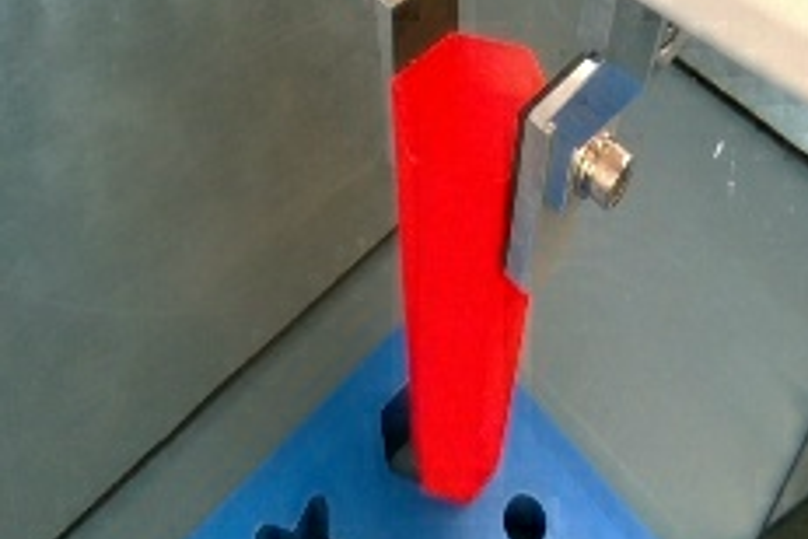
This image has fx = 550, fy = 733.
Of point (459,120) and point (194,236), point (194,236) is lower.
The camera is 28 centimetres above the tabletop.
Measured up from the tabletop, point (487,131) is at 20 centimetres.
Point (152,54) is 11 centimetres above the tabletop.
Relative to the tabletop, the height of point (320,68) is 8 centimetres.
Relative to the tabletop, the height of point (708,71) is 0 centimetres.
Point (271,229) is 4 centimetres above the tabletop.
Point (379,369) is 5 centimetres above the tabletop.
